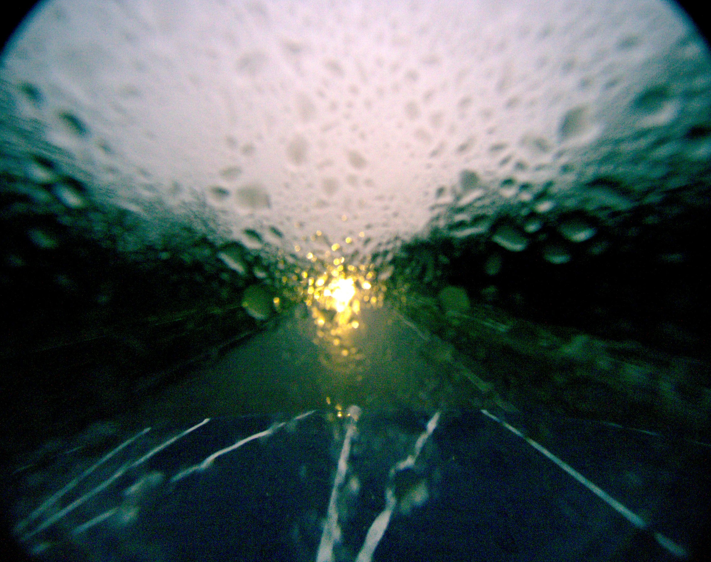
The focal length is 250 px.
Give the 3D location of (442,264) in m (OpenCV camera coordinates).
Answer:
(9.03, -2.00, 26.48)

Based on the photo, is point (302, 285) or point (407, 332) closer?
point (407, 332)

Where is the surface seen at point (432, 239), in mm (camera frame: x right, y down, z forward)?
(9385, -5461, 31187)

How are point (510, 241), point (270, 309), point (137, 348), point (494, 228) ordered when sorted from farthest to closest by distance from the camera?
point (494, 228) > point (510, 241) > point (270, 309) > point (137, 348)

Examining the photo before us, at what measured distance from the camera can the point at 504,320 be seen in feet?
32.4

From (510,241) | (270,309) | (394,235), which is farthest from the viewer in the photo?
(394,235)

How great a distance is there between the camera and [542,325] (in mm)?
10106

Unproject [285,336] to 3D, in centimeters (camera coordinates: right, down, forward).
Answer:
(-221, 161, 768)

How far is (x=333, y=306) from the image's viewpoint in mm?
15520

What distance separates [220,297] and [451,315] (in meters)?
19.5

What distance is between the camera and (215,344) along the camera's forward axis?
266 inches

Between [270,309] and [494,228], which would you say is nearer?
[270,309]

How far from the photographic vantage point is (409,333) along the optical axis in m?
1.05

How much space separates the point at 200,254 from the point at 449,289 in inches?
904

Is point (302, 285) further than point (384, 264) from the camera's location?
Yes

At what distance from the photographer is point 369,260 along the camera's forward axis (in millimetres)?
64117

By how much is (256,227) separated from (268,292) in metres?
12.1

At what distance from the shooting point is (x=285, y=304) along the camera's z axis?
52.2 ft

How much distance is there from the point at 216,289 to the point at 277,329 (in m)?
17.4

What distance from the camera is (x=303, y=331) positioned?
27.4 feet

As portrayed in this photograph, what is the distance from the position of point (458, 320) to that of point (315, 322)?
5701mm

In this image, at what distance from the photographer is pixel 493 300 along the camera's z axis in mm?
15740

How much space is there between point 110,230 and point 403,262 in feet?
157
